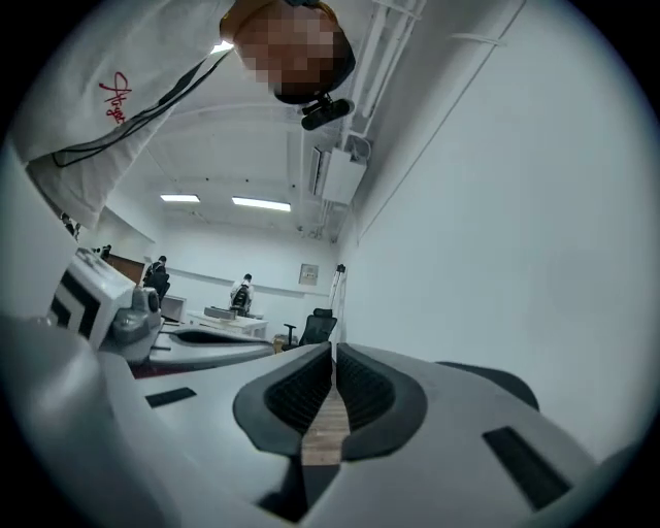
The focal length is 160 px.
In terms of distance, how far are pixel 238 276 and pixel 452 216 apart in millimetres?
4634

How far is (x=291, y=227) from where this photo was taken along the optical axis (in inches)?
170.95

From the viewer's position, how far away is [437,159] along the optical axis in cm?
86.1

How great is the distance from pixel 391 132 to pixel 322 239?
3259 mm

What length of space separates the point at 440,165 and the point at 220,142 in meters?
3.50

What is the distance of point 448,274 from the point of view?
2.534 ft

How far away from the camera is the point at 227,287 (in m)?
3.88

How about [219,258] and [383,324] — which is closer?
[383,324]

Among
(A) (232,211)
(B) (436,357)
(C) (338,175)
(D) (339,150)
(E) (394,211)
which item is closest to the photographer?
(B) (436,357)

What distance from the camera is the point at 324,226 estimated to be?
3891 millimetres

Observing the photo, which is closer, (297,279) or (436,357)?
(436,357)

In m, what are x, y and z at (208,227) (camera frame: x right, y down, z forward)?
(-3.919, -1.181, 4.163)

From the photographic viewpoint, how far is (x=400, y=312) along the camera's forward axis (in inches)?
45.75

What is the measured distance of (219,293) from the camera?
3798mm

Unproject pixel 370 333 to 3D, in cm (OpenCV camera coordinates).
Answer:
(42.9, 75.7, 158.9)

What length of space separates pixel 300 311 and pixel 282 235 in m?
2.29

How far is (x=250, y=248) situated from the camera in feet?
13.90
